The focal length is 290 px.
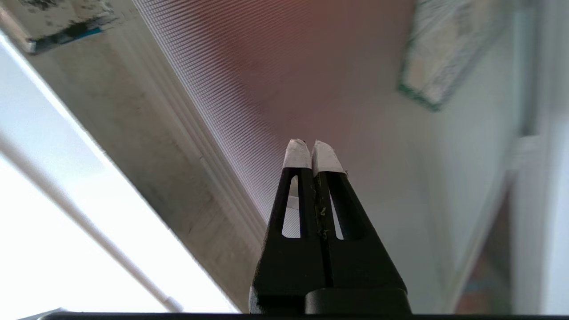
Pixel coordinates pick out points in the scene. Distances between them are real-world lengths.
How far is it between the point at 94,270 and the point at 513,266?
139.8cm

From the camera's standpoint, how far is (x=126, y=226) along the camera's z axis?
1028 millimetres

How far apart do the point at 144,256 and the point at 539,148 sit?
123.6 cm

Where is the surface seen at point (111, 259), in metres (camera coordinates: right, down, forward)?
(-0.667, 0.379, 1.103)

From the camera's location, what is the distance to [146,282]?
1191 millimetres

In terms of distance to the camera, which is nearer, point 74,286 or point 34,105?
point 34,105

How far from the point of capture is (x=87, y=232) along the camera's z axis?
1.038m

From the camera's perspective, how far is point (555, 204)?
2.003 ft

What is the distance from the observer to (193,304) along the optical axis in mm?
1264

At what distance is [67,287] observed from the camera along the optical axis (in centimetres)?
117.4

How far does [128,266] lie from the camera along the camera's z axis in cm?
114.6

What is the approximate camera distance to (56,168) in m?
0.903

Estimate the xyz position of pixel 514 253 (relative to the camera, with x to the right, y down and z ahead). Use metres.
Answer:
(0.584, 0.237, 0.731)

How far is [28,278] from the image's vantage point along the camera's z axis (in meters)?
1.137

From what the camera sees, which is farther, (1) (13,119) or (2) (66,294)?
(2) (66,294)

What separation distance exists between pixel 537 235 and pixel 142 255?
124.0 centimetres

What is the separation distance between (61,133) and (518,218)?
1.226 m

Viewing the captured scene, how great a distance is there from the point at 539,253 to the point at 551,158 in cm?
30.1

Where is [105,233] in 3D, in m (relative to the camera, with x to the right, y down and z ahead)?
(-0.656, 0.264, 1.048)

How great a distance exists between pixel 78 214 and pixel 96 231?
8.9 centimetres

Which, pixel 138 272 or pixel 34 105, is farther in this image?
pixel 138 272
